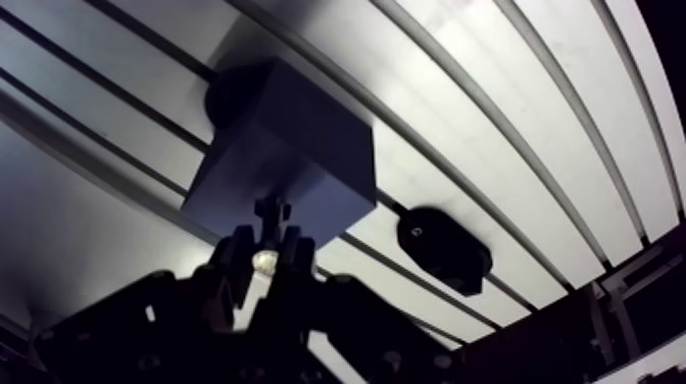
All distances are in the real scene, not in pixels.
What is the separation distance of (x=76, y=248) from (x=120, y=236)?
0.245 feet

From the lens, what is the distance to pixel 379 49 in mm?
205

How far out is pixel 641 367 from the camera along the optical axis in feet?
3.658

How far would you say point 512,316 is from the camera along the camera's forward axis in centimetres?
39.9

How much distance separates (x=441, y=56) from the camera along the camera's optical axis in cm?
21.3

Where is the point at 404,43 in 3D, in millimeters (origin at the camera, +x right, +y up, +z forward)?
(36, 88, 201)

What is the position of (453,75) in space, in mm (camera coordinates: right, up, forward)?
(69, 77, 220)

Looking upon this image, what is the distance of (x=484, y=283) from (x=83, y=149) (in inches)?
14.75

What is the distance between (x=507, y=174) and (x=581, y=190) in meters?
0.073

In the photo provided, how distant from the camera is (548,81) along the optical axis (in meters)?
0.209

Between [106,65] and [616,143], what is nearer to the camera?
[106,65]

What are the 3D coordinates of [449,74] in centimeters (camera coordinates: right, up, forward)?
(6.7, 7.7, 22.0)

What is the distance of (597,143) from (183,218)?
33.4cm

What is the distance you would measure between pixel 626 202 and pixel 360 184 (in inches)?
10.59

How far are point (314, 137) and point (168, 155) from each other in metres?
0.132

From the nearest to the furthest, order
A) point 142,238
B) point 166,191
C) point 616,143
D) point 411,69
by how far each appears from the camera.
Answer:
point 411,69, point 616,143, point 166,191, point 142,238

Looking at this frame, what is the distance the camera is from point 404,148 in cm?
25.1

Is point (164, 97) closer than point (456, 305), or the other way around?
point (164, 97)

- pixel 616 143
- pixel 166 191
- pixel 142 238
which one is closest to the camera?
pixel 616 143

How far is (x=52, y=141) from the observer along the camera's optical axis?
0.802ft

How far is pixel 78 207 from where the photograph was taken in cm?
28.4

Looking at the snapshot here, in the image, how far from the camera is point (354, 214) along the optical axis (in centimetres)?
19.6

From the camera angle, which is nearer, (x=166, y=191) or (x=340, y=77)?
(x=340, y=77)
